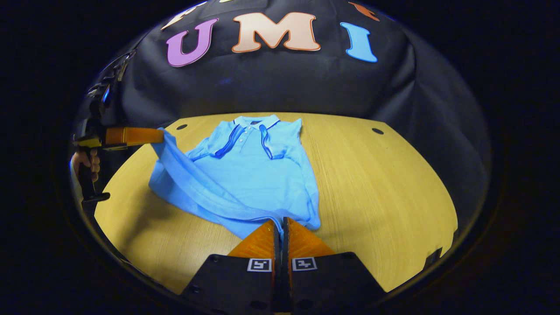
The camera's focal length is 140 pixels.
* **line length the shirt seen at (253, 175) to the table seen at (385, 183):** 27 cm
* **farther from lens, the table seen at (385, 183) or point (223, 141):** Point (223, 141)
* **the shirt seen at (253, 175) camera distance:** 26 cm
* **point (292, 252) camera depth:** 8 cm
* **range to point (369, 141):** 37 cm
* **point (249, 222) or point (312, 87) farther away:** Point (312, 87)
